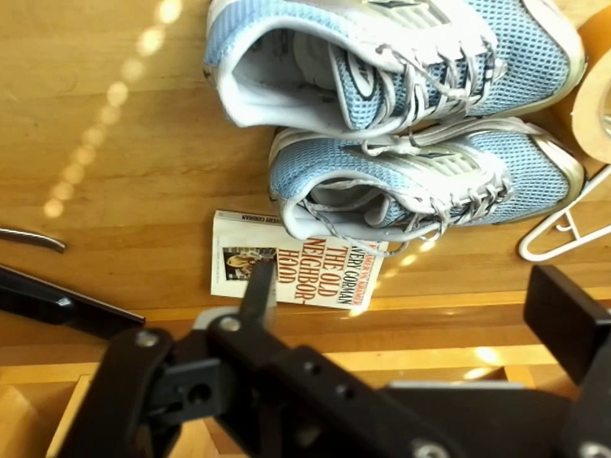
Operator: So how far away from us is point 485,208 in this picture?
Robot: Approximately 37.4 centimeters.
Operator: What's the range from the camera to point 192,415?
Robot: About 11.5 centimeters from the camera.
Operator: How far from the camera would you say point 36,268 is?
Robot: 52.9 centimeters.
Operator: In terms of distance from the camera, does point 470,97 exceed point 51,256?
Robot: no
Operator: Point 179,184 is how far from point 485,208?
Robot: 27.9 centimeters or so.
Operator: Quick one: depth of point 548,210?
Robot: Looks like 40.6 centimeters.
